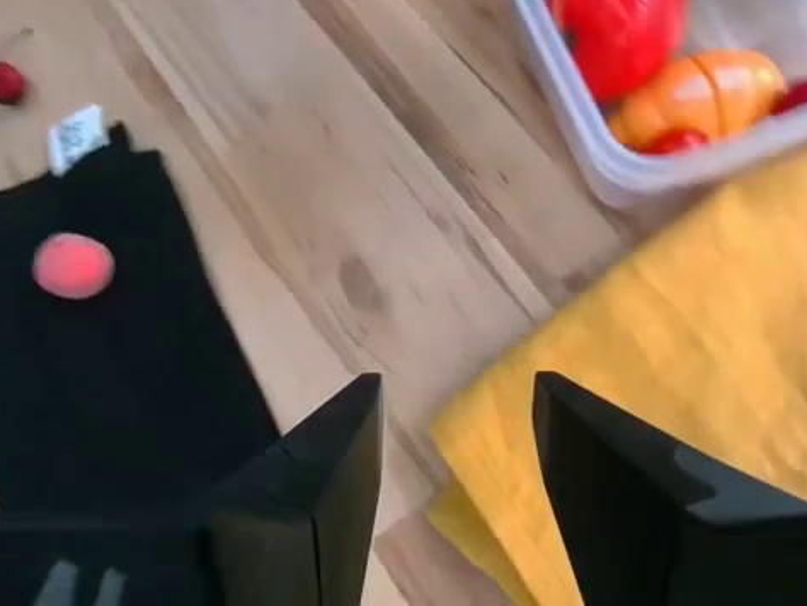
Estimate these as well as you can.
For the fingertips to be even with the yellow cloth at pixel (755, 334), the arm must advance 11.2 cm.
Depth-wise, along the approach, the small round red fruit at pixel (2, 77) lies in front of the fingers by 24.8 cm.
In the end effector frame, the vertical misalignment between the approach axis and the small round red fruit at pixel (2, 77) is 6.6 cm up.
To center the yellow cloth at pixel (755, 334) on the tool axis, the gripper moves 13.0 cm right and 3.7 cm down.
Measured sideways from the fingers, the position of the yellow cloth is 13.0 cm right.
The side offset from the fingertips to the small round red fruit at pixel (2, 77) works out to 25.1 cm left.
